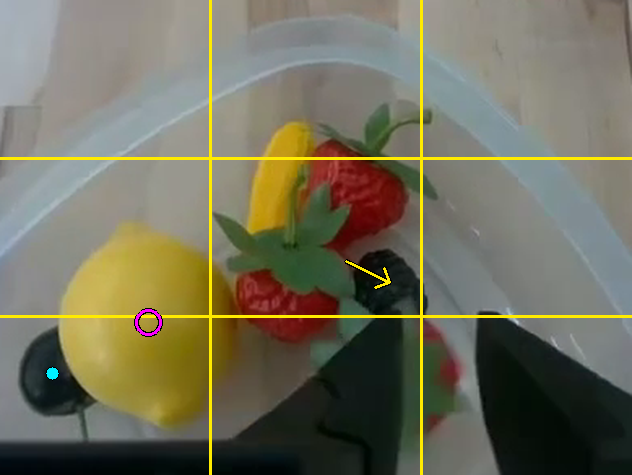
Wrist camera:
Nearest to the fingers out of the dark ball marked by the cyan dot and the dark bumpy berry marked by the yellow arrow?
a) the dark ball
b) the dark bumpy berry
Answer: b) the dark bumpy berry
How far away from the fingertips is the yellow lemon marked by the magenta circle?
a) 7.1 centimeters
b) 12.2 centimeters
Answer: a) 7.1 centimeters
